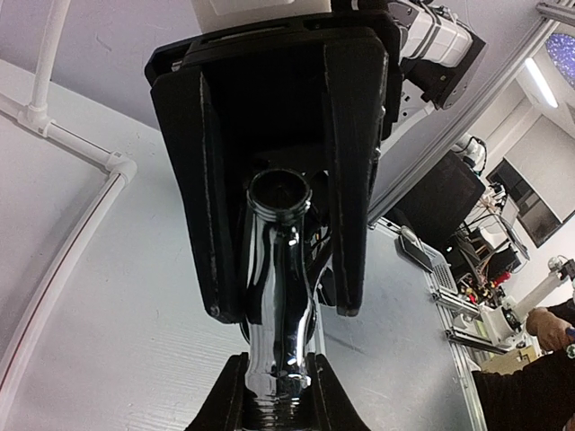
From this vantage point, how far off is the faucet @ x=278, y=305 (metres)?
It's roughly 0.079 m from the lens.
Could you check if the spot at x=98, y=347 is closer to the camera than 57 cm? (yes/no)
Yes.
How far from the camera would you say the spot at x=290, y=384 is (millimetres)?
72 mm from the camera.
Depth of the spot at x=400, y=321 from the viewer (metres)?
About 0.594 m from the camera.
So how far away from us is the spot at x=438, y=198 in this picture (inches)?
Maybe 59.6 in.
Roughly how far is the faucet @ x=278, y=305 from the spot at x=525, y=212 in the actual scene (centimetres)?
Around 476.1 cm, point to point.
